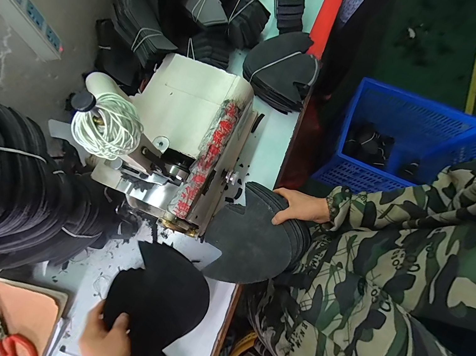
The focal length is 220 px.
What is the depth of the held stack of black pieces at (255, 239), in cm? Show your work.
Edge pixels: (204, 234), (310, 234)
Real span: about 22.6 cm
Span in pixels = 310 - 204 = 106 px
Distance = focal length * real span / span in pixels = 220 * 22.6 / 106 = 46.9 cm
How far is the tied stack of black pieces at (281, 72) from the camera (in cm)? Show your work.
Edge pixels: (283, 33), (283, 113)
Real span: about 23.3 cm
Span in pixels = 113 - 33 = 80 px
Distance = focal length * real span / span in pixels = 220 * 23.3 / 80 = 64.1 cm
